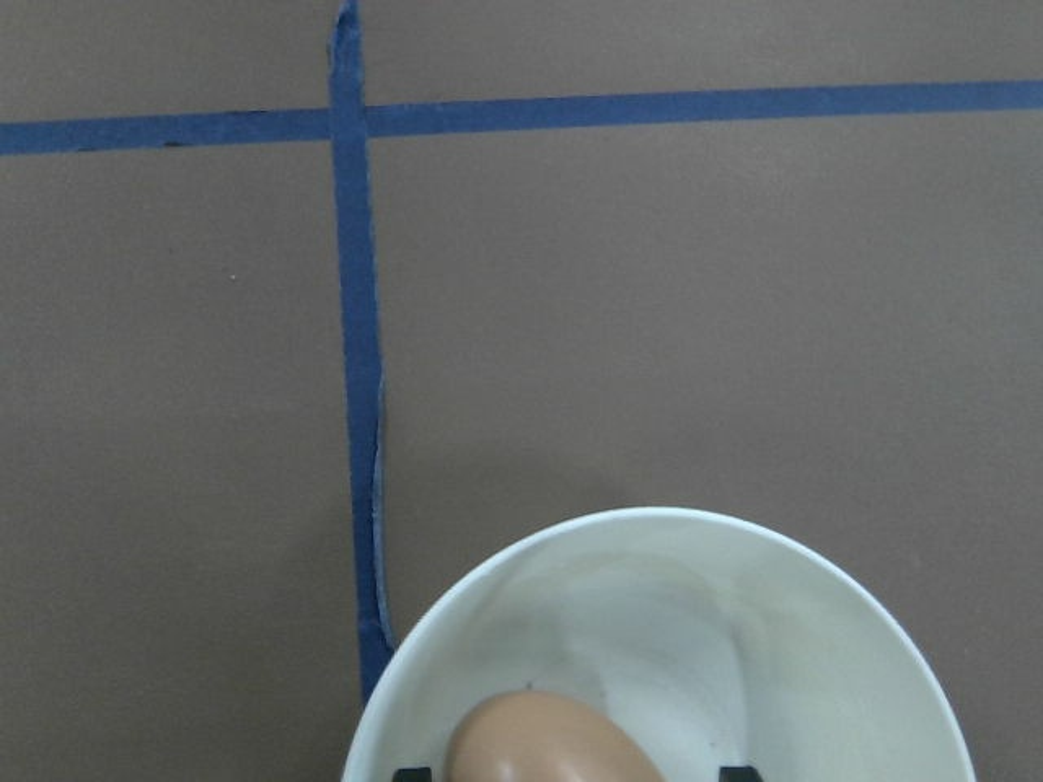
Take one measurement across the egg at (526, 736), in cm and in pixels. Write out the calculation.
Physical size ≈ 4.0 cm
Edge pixels: (453, 736), (628, 736)
Apparent size = 628 − 453 = 175 px
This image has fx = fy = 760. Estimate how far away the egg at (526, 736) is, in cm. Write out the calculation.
Distance from the camera = focal length × physical size / apparent size = 760 × 4.0 / 175 = 17.4 cm
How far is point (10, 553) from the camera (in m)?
0.18
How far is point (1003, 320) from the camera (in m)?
0.22
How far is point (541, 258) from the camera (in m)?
0.21
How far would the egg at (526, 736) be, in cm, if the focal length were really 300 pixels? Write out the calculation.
Distance from the camera = focal length × physical size / apparent size = 300 × 4.0 / 175 = 6.9 cm
